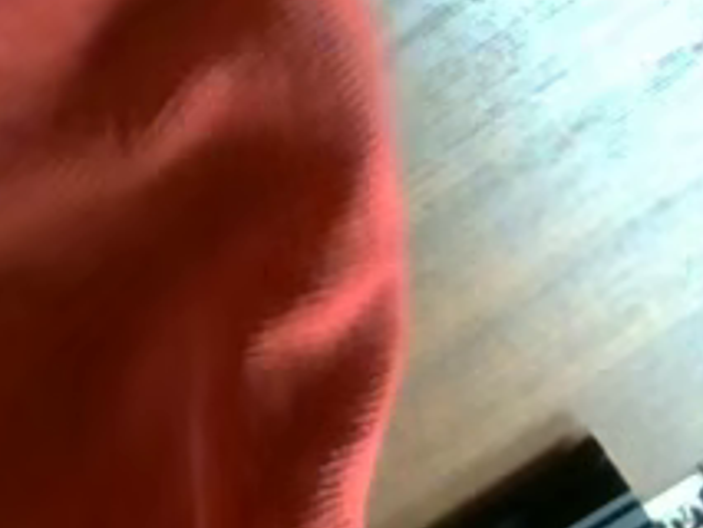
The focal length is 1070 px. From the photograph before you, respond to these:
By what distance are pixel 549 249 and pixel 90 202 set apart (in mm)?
119

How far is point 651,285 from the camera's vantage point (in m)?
0.275

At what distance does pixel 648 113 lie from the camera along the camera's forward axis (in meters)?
0.230

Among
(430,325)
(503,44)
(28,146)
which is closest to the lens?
(28,146)

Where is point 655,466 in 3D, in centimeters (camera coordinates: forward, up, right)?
(34.9, -6.5, 9.6)

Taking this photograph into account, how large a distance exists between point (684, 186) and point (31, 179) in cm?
15.4

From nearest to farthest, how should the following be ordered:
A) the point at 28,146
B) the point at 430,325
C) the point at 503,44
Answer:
1. the point at 28,146
2. the point at 503,44
3. the point at 430,325

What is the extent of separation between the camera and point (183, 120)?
160 millimetres

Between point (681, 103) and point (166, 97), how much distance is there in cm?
12.0

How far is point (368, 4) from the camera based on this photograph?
0.583ft

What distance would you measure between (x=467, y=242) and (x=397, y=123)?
42 millimetres

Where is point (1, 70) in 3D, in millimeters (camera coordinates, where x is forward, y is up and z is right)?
(151, 28, -50)

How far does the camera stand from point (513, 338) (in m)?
0.266

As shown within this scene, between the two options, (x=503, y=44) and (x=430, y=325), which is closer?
(x=503, y=44)

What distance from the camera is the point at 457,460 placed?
0.296 metres

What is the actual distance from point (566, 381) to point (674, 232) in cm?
5.1

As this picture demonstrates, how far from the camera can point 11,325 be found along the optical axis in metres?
0.169

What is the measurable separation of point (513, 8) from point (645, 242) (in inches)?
3.47

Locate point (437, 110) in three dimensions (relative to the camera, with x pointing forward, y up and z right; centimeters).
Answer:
(20.3, 2.8, 1.5)

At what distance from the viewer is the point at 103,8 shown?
151 millimetres

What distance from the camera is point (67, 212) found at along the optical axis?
163mm

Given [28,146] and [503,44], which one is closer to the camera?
[28,146]
